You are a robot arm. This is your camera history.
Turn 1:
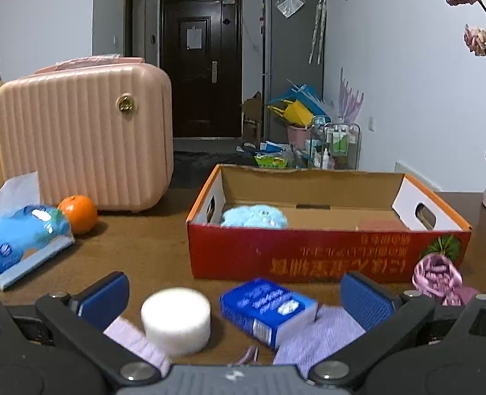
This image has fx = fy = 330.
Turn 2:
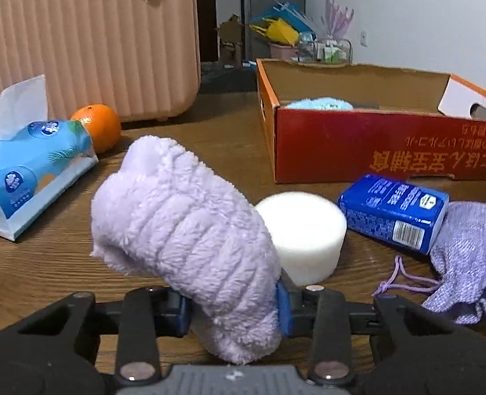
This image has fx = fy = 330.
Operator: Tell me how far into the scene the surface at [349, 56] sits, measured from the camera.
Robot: roughly 185.0 centimeters
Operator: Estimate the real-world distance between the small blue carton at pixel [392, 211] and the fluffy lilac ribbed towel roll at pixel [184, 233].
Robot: roughly 15.7 centimeters
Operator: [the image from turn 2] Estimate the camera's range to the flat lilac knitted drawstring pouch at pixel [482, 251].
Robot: roughly 15.6 centimeters
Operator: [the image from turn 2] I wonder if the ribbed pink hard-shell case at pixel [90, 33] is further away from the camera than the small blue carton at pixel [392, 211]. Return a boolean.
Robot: true
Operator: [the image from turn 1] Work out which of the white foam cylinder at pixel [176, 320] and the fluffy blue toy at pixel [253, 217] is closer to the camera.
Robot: the white foam cylinder
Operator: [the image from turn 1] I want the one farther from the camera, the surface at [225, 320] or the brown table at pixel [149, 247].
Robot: the brown table at pixel [149, 247]
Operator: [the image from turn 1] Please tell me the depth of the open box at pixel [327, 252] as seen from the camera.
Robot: roughly 33.5 centimeters
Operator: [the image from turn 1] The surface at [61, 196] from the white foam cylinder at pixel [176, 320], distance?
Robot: roughly 35.4 centimeters
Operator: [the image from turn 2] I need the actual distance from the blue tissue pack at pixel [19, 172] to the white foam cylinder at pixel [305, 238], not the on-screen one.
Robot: roughly 22.1 centimeters
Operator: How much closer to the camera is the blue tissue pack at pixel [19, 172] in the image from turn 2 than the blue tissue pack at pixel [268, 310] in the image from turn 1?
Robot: 4.8 centimeters
